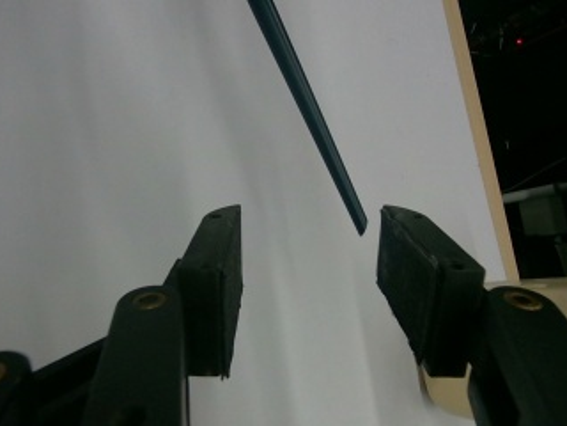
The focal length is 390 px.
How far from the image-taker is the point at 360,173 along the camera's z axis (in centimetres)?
27.9

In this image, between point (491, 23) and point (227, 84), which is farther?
point (491, 23)

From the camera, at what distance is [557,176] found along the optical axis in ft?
5.131

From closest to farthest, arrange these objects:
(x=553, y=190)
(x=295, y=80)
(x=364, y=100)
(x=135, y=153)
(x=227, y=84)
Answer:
(x=295, y=80)
(x=135, y=153)
(x=227, y=84)
(x=364, y=100)
(x=553, y=190)

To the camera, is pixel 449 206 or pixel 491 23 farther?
pixel 491 23

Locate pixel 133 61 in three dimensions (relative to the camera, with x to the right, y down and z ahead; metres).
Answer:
(-0.072, -0.073, 0.183)

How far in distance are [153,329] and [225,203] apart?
0.469 ft

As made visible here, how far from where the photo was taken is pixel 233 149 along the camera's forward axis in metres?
0.211

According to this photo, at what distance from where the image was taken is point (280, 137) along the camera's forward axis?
23.5 centimetres

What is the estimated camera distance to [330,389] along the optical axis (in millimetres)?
223

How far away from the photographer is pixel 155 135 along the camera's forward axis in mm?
183

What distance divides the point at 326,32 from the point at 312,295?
19.1cm

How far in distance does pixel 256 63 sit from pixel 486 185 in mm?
353

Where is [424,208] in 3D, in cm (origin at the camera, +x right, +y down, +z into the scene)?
(11.8, -0.4, 32.6)

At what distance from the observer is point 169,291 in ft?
0.227

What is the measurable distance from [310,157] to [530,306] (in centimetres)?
19.1

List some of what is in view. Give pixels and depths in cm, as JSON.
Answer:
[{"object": "stick", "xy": [305, 98], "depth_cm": 13.5}]

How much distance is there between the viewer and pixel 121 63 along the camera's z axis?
0.586ft
